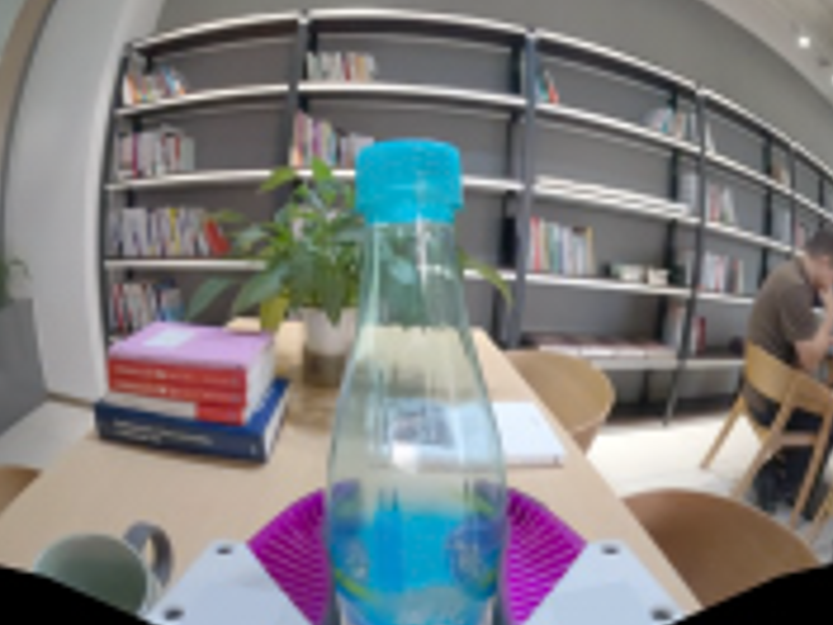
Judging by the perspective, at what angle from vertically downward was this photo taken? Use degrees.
about 78°
